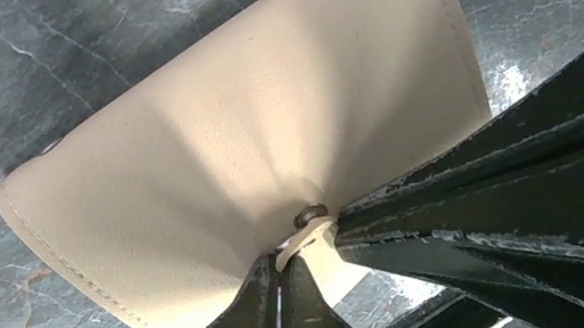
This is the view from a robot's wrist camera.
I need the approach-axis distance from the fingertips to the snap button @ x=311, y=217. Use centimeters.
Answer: about 0.7 centimeters
